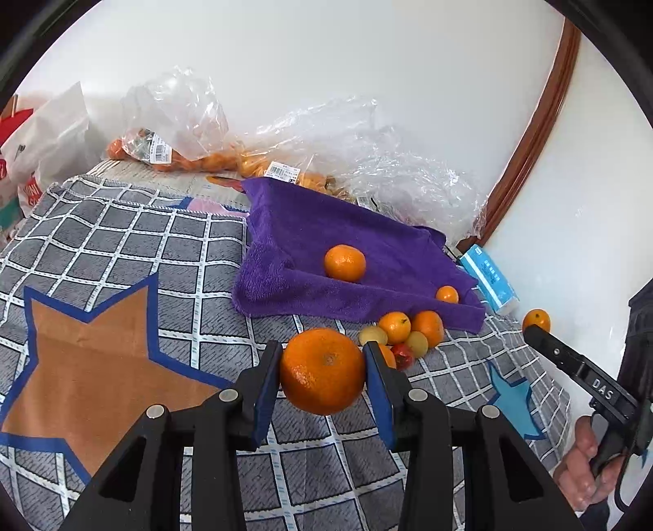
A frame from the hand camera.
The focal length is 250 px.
### Seen from the camera, which is farther off, point (141,365) or point (327,161)?
A: point (327,161)
B: point (141,365)
A

### Distance of point (398,226) from the lens?
A: 25.2 cm
B: 43.7 cm
B

### For this image, determine the depth of point (429,210).
A: 112.7 cm
B: 29.8 cm
C: 46.4 cm
D: 72.3 cm
C

### Estimate the camera's range to point (252,326).
A: 18.6 cm
B: 29.1 cm
A

### distance point (343,464) and point (327,161)
A: 45.0 cm
B: 94.5 cm
A

